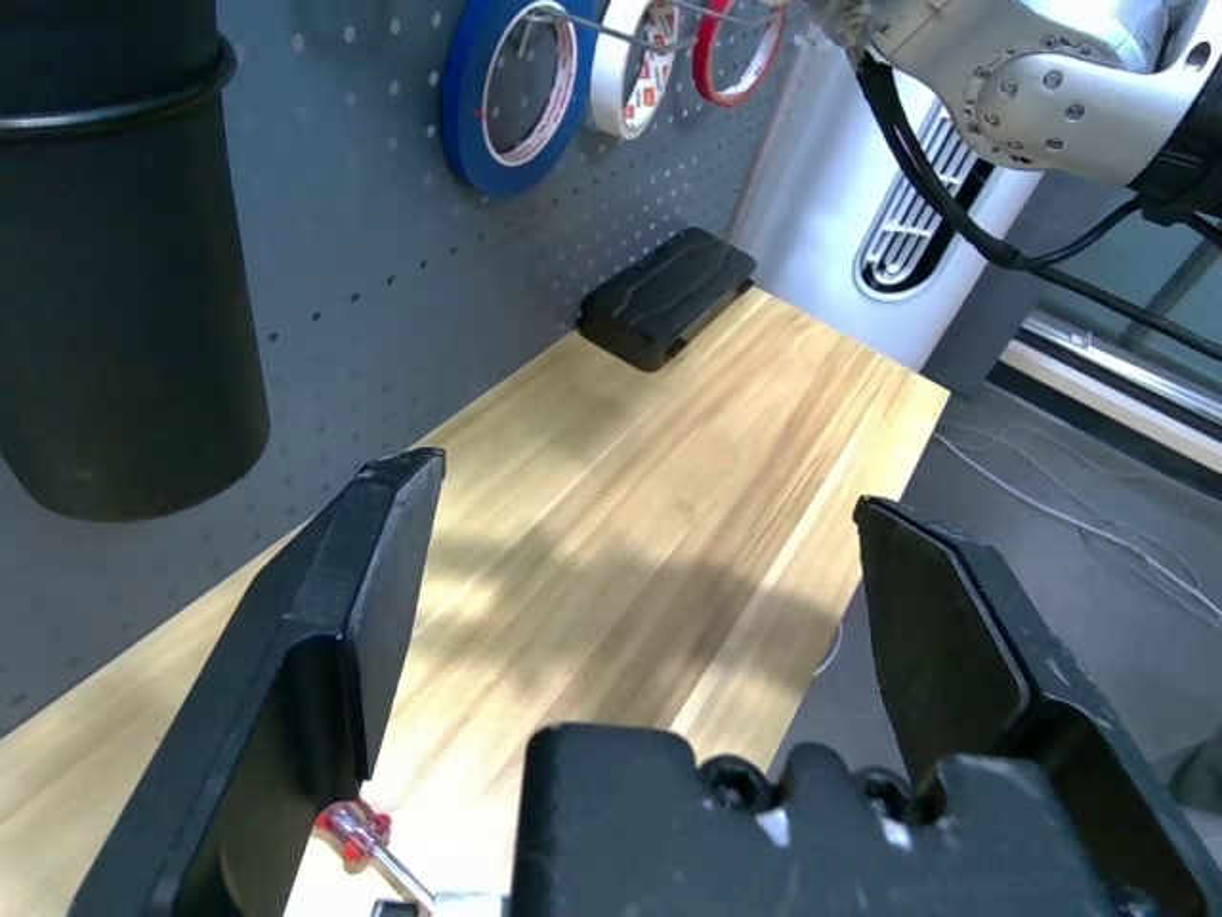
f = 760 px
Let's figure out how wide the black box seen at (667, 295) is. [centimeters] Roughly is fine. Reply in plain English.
The true width of the black box seen at (667, 295) is 8 cm.
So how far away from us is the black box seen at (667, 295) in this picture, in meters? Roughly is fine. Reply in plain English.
In camera coordinates, the black box seen at (667, 295) has a depth of 0.63 m.
